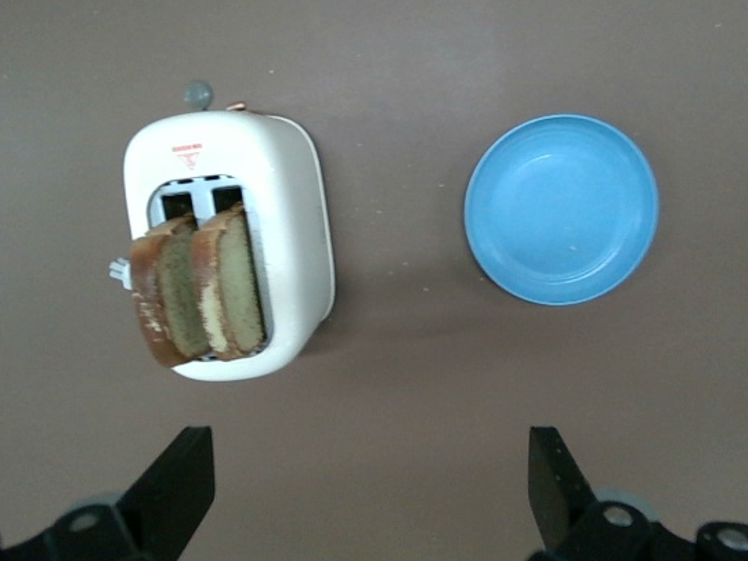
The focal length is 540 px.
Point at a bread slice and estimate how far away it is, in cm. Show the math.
Pixel: (163, 297)
Edges: (160, 224), (175, 364)
Apparent size = sqrt((175 - 160)^2 + (364 - 224)^2) = 141 px
Physical size: about 10.3 cm
Distance = focal length * physical size / apparent size = 540 * 10.3 / 141 = 39.4 cm
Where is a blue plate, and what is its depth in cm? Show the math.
Pixel: (560, 205)
Edges: (465, 210), (657, 210)
Apparent size = 657 - 465 = 192 px
Physical size: about 19.9 cm
Distance = focal length * physical size / apparent size = 540 * 19.9 / 192 = 56.0 cm
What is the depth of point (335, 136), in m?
0.574
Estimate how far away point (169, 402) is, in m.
0.628
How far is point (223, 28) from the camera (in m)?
0.560
